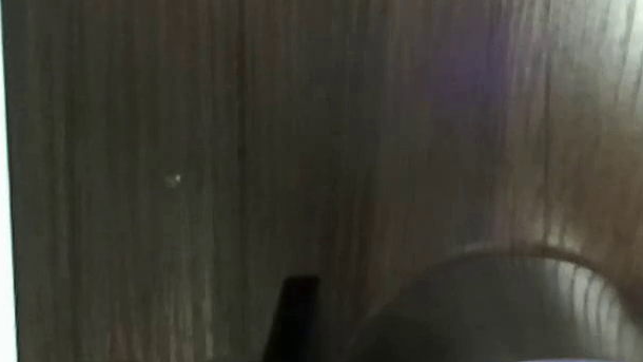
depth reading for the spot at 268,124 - 7 inches
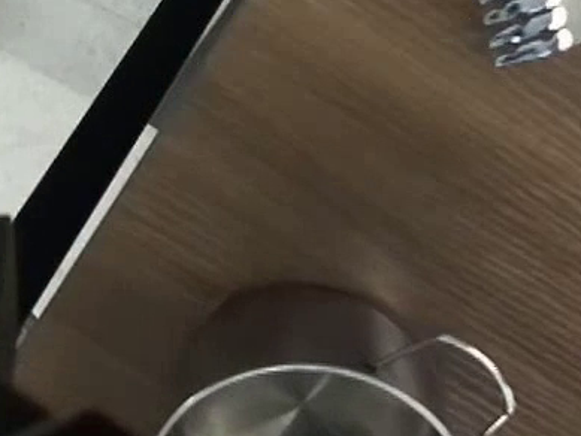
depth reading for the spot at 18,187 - 44 inches
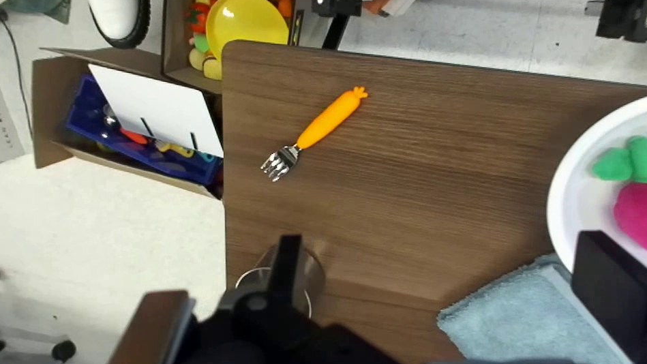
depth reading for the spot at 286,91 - 22 inches
